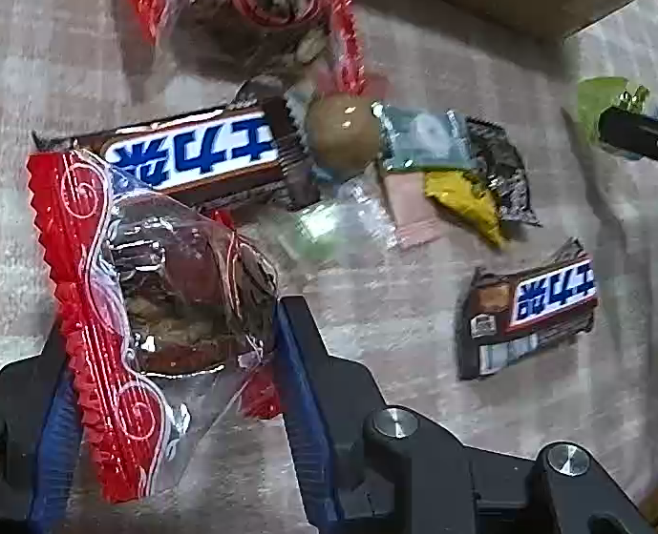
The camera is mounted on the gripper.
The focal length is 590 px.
the spot at pixel x=53, y=393 camera distance (centimetres) = 8.4
est. distance the spot at pixel x=417, y=364 to the spot at pixel x=8, y=17 (centimetres) = 17.5
camera proximity the spot at pixel x=8, y=17 vs the spot at pixel x=417, y=364 = spot at pixel x=8, y=17
range delta the spot at pixel x=524, y=84 minus the spot at pixel x=60, y=60 (centimetres) = 12.6
camera proximity the spot at pixel x=496, y=152 vs the spot at pixel x=85, y=132 = spot at pixel x=85, y=132
